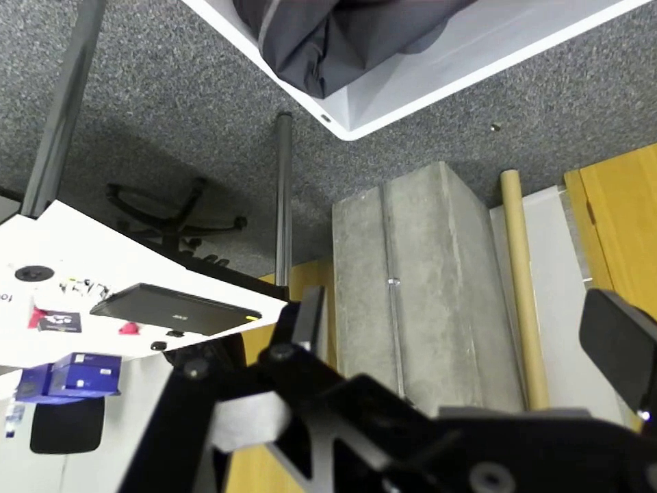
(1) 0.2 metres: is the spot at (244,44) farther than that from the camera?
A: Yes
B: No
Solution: A
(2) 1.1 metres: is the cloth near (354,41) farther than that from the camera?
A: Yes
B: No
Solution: B
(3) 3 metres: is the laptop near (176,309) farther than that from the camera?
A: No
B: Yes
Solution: A
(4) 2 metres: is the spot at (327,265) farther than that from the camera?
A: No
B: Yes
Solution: B
